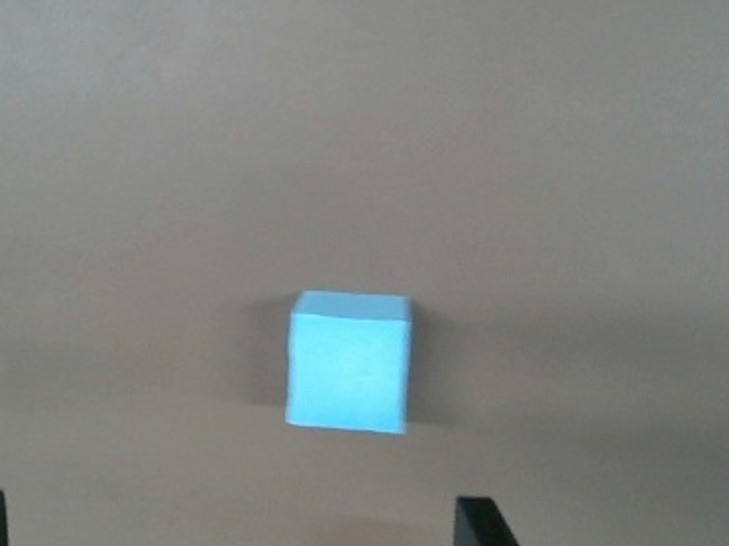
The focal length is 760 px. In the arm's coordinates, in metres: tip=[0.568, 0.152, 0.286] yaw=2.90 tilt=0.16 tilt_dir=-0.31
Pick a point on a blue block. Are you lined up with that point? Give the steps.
Blue block: pixel (350, 336)
Spot straight below the gripper: (342, 285)
Gap right in the picture ≈ 0.008 m
Gap up in the picture ≈ -0.017 m
Picture right, in the arm's axes = (cos(yaw), sin(yaw)) = (cos(2.90), sin(2.90)) = (-0.971, 0.239)
Picture up, in the arm's axes = (-sin(yaw), cos(yaw)) = (-0.239, -0.971)
Move = gap right × picture right + gap up × picture up = 0.008 × (-0.971, 0.239) + (-0.017) × (-0.239, -0.971) = (-0.004, 0.018) m
New position = tip + move = (0.568, 0.152) + (-0.004, 0.018) = (0.564, 0.170) m
Distance to move = √((-0.004)² + 0.018²) = 0.018 m
Lined up (within 0.02 m)? 0.018 < 0.02, so yes
